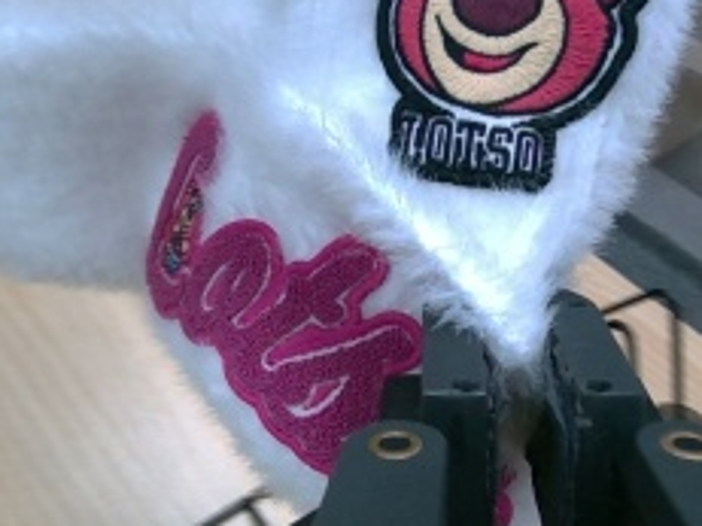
Input: If I'm looking through this camera, how far away is pixel (679,284)? No need to be exact.
Output: 1.29 m
Input: What distance separates pixel (302,369) from the camera? No need to be exact.
Output: 0.11 m
Input: Guess how far pixel (542,110) is from the lens. No need to be exact.
Output: 0.09 m
Input: ok so pixel (19,506) and pixel (275,451), which one is further away from the camera in this shot
Output: pixel (19,506)
Input: Would pixel (496,25) be more than 0.2 m from the camera in this shot? Yes or no?
Output: no
